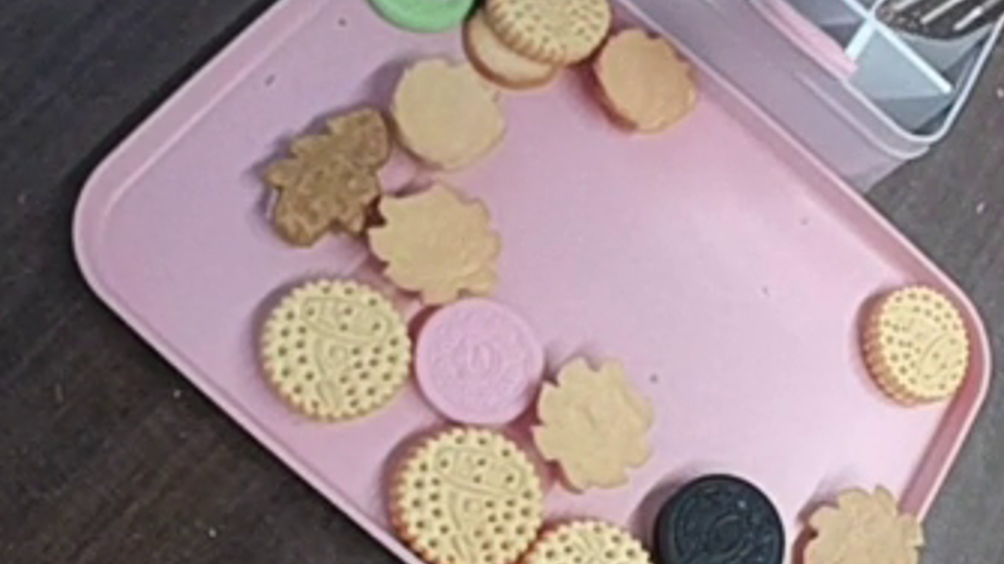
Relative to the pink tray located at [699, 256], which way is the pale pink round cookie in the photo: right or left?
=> left
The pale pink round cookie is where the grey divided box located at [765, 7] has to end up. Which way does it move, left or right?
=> left
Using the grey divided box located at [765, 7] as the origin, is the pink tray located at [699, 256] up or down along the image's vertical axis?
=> down
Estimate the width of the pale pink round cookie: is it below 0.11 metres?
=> yes
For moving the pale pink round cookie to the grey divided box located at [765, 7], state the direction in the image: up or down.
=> up
